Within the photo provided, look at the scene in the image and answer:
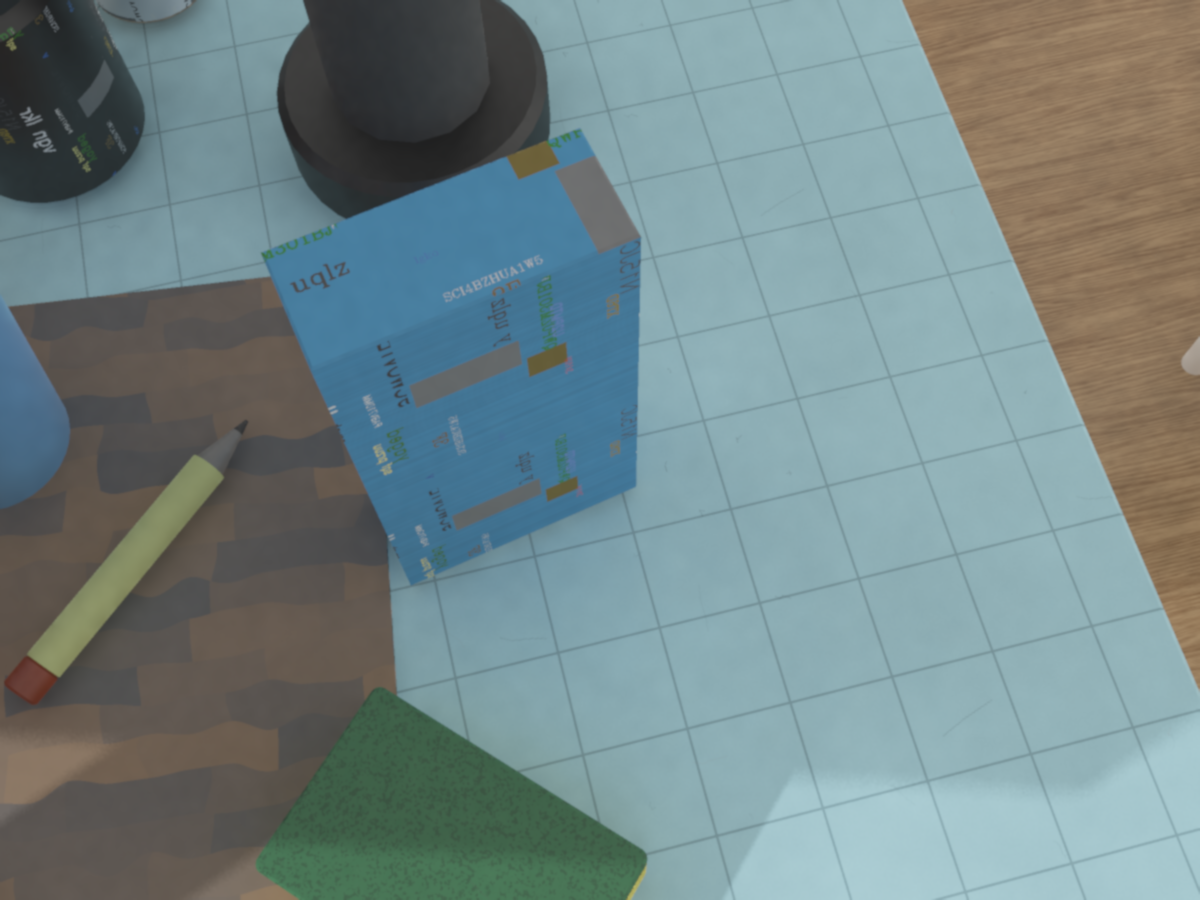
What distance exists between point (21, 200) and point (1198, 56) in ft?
5.214

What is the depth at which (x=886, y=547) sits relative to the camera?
500 millimetres

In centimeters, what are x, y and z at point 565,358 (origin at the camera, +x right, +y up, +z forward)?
(-1.0, 2.6, 39.1)

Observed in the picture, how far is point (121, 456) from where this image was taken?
1.696ft

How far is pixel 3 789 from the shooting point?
468mm

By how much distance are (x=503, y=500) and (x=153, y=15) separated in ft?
0.957

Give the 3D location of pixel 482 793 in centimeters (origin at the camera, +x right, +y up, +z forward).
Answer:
(-3.7, -10.8, 43.3)

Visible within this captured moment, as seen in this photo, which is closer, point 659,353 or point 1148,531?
point 659,353

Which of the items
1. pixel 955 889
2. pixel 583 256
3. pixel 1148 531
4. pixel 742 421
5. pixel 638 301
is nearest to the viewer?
pixel 583 256

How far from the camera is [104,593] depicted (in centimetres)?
48.2

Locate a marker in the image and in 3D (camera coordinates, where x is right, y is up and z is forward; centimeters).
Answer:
(122, 570), at (-16.9, -4.3, 48.5)

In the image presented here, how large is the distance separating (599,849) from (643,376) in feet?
0.607

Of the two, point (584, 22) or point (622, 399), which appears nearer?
point (622, 399)

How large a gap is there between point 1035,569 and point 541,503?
180 millimetres

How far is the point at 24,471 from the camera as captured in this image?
1.621ft

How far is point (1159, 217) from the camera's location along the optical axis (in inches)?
64.57

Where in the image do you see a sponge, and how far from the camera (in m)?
(438, 823), 0.429 m

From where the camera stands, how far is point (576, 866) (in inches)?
16.67

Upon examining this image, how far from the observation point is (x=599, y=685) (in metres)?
0.481
